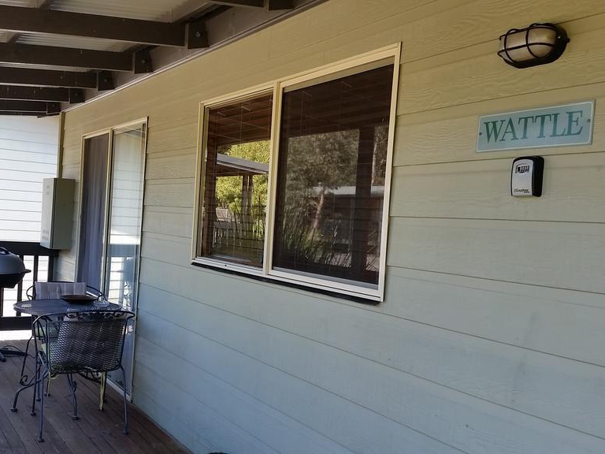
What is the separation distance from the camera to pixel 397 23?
225cm

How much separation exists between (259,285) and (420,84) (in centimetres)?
137

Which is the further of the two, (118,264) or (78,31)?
(118,264)

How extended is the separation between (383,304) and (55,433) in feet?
8.49

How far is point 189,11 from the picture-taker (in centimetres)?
342

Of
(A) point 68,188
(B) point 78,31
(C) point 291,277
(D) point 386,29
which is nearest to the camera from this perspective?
(D) point 386,29

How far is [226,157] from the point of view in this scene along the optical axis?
3.46 meters

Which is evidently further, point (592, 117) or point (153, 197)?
point (153, 197)

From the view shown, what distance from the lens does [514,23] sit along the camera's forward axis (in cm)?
181

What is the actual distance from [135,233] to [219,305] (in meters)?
1.52

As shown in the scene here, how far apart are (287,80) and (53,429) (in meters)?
2.71

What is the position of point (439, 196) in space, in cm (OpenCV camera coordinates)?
(48, -11, 203)

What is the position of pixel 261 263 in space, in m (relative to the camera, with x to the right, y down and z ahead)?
(-0.22, 0.20, 3.05)

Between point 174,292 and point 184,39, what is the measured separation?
65.9 inches

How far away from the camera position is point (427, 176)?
208 centimetres

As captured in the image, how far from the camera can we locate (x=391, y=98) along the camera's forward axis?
2.27 meters

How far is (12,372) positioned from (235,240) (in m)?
2.88

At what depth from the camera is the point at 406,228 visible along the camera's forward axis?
7.05 feet

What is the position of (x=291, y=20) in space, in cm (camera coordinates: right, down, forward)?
(-5, -104, 289)

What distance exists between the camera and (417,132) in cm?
213

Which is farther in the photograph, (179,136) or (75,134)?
(75,134)

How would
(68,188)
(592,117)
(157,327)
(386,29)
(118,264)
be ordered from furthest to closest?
(68,188) > (118,264) > (157,327) > (386,29) > (592,117)

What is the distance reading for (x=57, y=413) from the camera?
4.01 m
